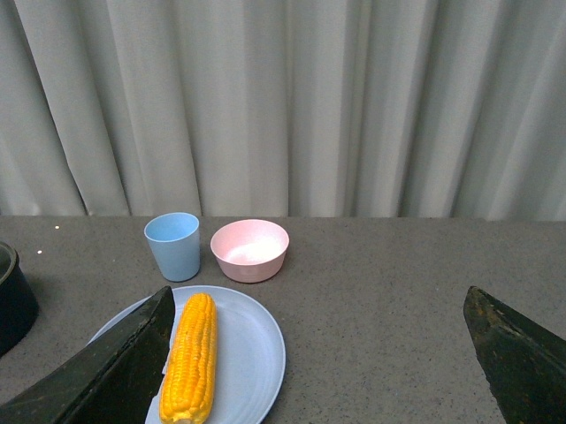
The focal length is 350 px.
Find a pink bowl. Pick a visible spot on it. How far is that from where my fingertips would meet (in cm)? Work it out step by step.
Where the fingertips would meet: pixel (311, 295), depth ~ 10.0 cm
Pink bowl: pixel (248, 247), depth ~ 59.1 cm
Ahead = object depth - fingertip depth = 59.1 - 10.0 = 49.1 cm
Right of the fingertips ~ -6.5 cm
Down from the fingertips ~ 3.0 cm
Distance = sqrt(ahead**2 + right**2 + down**2) = sqrt(49.1**2 + (-6.5)**2 + 3.0**2) = 49.6 cm
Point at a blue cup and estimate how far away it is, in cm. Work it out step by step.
Pixel: (179, 225)
Edge pixels: (170, 213), (174, 281)
Span in pixels = sqrt((174 - 170)**2 + (281 - 213)**2) = 68 px
Real span ~ 10.3 cm
Depth = focal length * real span / span in pixels = 350 * 10.3 / 68 = 53.0 cm
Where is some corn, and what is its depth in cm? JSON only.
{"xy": [187, 393], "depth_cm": 31.7}
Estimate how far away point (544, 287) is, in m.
0.512
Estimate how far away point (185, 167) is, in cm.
63.7
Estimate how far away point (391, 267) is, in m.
0.554
